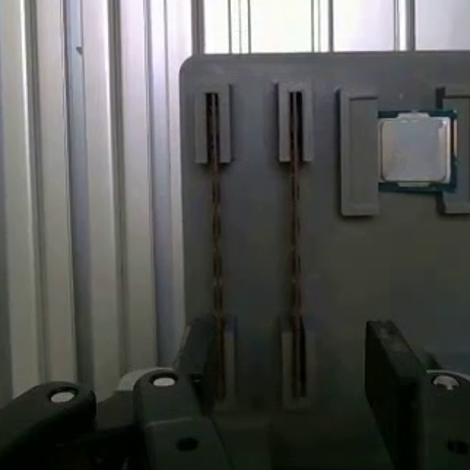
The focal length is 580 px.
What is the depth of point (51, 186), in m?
0.276
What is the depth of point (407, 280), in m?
0.271
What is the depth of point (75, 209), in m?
0.277
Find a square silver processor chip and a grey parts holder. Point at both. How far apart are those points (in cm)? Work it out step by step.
Square silver processor chip: at (416, 158), depth ≈ 26.0 cm
Grey parts holder: at (429, 262), depth ≈ 27.1 cm
Gap across the image ≈ 5.0 cm
Depth gap = 27.1 − 26.0 = 1.1 cm
Distance = √(gap across the image² + depth gap²) = √(5.0² + 1.1²) = 5.1 cm
